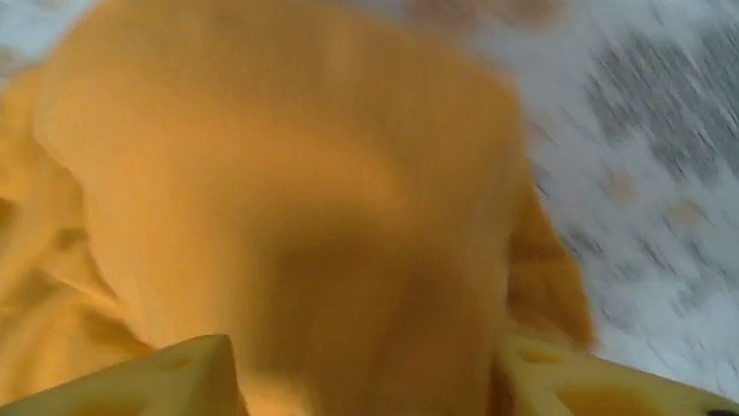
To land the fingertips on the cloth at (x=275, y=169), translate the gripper 2cm to the left, 1cm up and 5cm forward.
